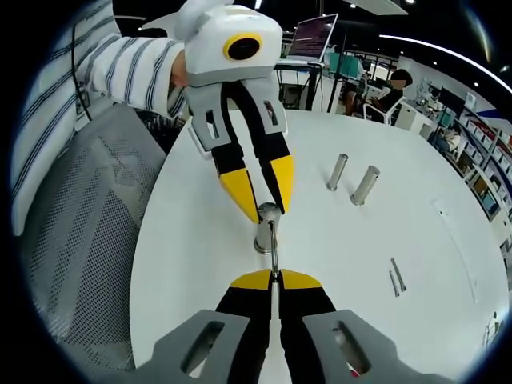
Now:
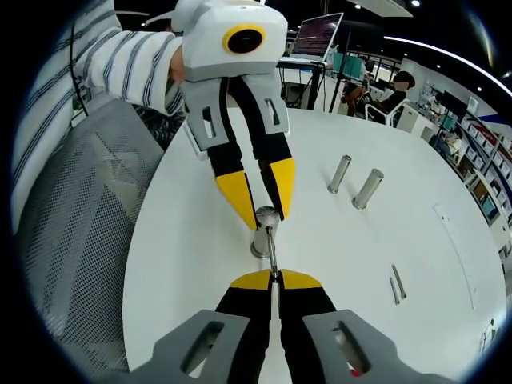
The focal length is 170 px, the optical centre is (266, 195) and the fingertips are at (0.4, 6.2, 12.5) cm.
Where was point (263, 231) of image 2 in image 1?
[266, 226]
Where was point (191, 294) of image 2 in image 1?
[195, 293]
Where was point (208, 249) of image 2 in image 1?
[212, 246]
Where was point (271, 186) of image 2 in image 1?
[272, 182]
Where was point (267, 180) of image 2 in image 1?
[268, 177]
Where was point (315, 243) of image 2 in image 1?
[315, 238]
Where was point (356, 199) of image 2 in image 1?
[354, 196]
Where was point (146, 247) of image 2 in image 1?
[151, 246]
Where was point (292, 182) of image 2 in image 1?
[291, 179]
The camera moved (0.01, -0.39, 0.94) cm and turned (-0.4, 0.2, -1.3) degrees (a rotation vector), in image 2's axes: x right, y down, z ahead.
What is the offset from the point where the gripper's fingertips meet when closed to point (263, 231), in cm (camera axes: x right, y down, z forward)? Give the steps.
Match in image 1: (266, 226)
Lens distortion: small
Corrected for the turn = (266, 226) rotated by (0.4, -0.2, 1.3) degrees = (265, 225)
Parallax in y = 225 - 231 = -6 px, too small to triangulate
Estimated depth: about 13.8 cm
Right of the camera = (x - centre x) * depth / focal length = (263 - 266) * 13.8 / 170 = -0.2 cm
Down from the camera = (y - centre y) * depth / focal length = (231 - 195) * 13.8 / 170 = 2.9 cm
From the fingertips = (right, down, depth) - fingertips = (-0.2, 2.9, 13.8) - (0.4, 6.2, 12.5) = (-0.6, -3.3, 1.3) cm
Between the fingers? no
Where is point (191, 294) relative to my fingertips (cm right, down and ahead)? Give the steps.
Match in image 1: (195, 293)
Lens distortion: too large to triangulate
Estimated depth: about 13.4 cm
Right of the camera: about -7.4 cm
Down from the camera: about 9.8 cm
From the fingertips = (right, down, depth) - fingertips = (-7.4, 9.8, 13.4) - (0.4, 6.2, 12.5) = (-7.8, 3.6, 0.9) cm
Between the fingers? no
